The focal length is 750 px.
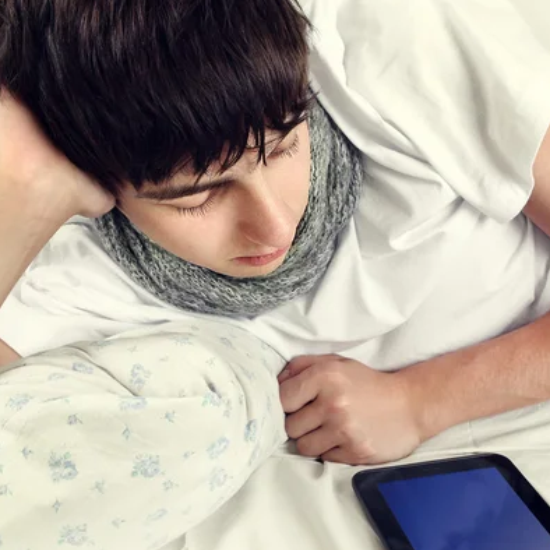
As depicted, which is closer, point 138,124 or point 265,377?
point 138,124

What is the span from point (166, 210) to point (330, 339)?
25 cm

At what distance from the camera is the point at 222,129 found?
1.62 feet

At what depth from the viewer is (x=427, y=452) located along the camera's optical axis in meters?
0.67

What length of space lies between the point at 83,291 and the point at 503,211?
0.39 m

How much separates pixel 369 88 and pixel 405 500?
0.34 metres

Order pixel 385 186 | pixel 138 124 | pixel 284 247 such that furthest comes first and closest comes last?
pixel 385 186, pixel 284 247, pixel 138 124

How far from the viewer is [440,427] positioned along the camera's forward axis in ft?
2.24

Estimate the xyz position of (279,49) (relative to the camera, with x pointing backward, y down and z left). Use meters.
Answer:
(-0.51, -0.15, 0.00)

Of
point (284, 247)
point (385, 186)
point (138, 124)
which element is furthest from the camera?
point (385, 186)

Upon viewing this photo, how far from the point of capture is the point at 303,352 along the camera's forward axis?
758 millimetres

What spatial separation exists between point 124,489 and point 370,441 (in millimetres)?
234

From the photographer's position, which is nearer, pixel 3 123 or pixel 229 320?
pixel 3 123

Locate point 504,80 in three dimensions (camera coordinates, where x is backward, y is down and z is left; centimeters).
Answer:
(-60, -16, -19)

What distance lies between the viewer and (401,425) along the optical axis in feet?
2.19

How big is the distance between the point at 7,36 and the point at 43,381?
233mm

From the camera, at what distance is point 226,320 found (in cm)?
74

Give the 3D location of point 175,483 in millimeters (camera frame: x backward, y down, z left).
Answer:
(-513, 141, 67)

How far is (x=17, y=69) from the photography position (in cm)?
52

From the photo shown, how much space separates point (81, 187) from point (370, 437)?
0.31m

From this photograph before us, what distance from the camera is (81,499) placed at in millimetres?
486

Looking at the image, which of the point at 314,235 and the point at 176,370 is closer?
the point at 176,370

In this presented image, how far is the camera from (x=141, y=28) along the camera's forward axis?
1.54ft
